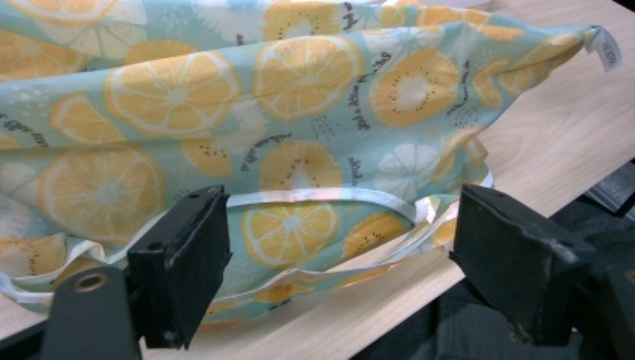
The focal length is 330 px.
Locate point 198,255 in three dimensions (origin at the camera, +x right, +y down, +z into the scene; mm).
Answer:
(-29, 18, 78)

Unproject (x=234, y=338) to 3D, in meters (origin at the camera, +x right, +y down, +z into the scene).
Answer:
(-0.041, 0.078, 0.160)

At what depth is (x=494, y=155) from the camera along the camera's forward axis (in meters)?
0.26

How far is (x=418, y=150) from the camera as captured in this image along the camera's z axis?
192 millimetres

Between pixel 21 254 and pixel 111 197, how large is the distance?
0.04 metres

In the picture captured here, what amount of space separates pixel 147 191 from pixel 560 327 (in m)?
0.16

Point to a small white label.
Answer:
[608,53]

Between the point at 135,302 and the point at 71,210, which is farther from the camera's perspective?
the point at 71,210

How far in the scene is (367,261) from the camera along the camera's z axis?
19.4 cm

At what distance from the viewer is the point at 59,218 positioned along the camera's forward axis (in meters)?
0.14

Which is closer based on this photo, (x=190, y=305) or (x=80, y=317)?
(x=80, y=317)

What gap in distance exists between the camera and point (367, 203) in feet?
0.62

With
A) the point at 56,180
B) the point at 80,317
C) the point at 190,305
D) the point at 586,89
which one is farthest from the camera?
the point at 586,89

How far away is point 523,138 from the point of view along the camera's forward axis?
276 mm

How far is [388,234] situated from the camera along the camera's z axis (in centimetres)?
19.5

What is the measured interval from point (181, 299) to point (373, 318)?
0.13m

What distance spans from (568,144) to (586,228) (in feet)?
0.30

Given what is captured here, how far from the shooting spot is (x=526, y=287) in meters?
0.07
